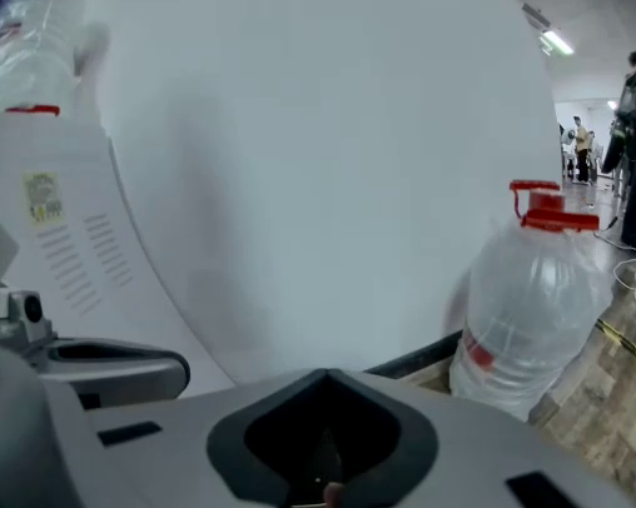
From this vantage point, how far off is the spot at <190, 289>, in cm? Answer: That's 33.9cm.
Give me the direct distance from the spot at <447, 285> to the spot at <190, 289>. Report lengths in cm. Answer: Best guess: 59.3cm.
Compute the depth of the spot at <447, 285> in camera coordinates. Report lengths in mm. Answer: About 415mm.
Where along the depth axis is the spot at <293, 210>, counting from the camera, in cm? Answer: Looks like 32.3cm.
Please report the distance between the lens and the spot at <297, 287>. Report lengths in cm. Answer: The depth is 36.7cm.
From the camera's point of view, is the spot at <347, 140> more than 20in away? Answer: no
